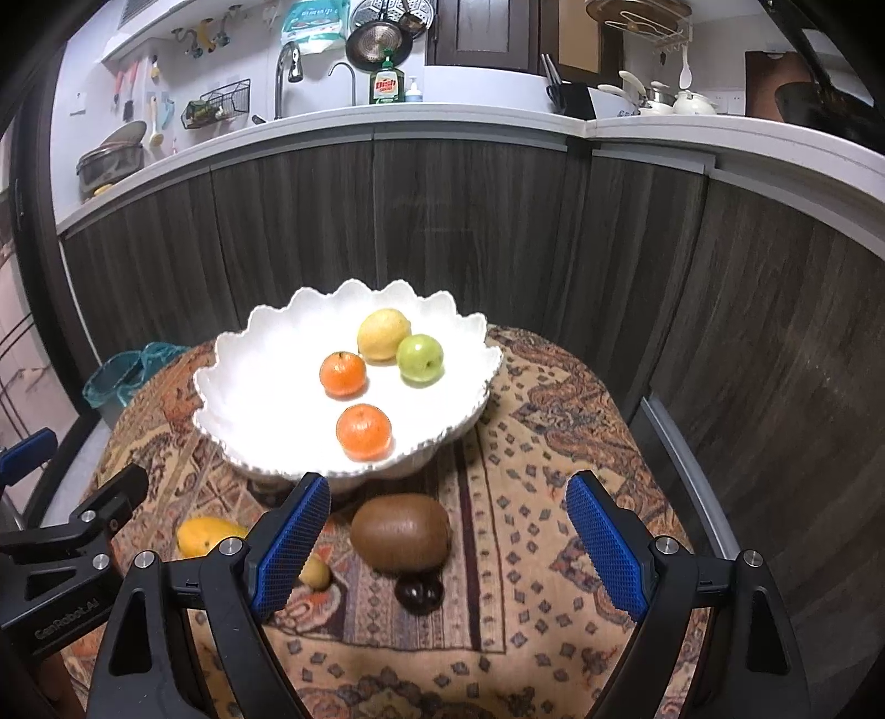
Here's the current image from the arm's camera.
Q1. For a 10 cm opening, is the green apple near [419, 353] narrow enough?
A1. Yes.

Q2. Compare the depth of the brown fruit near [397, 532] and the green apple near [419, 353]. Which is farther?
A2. green apple

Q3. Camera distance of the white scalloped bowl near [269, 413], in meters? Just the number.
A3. 0.302

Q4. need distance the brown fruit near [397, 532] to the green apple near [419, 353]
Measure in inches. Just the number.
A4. 7.3

